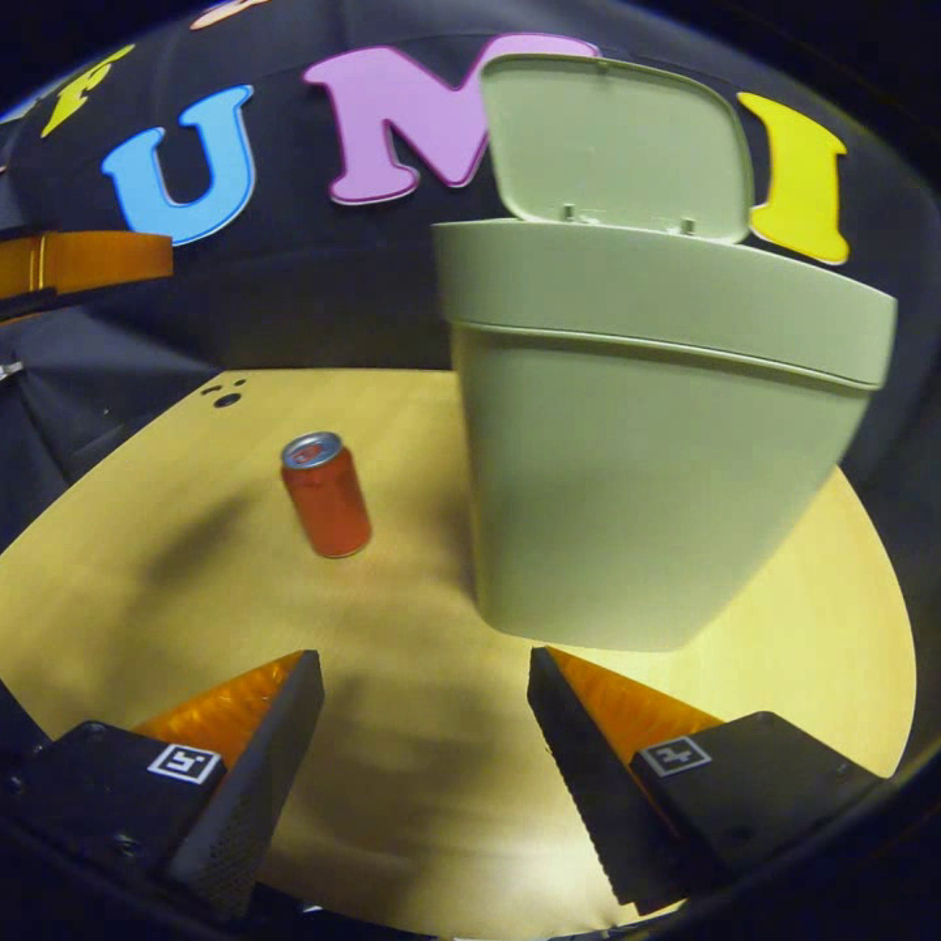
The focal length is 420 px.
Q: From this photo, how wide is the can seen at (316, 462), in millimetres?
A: Around 57 millimetres, I'd say.
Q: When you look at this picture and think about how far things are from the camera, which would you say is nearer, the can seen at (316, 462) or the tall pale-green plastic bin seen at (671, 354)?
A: That's the tall pale-green plastic bin.
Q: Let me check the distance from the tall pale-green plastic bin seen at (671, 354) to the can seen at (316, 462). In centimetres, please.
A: My estimate is 25.7 centimetres.
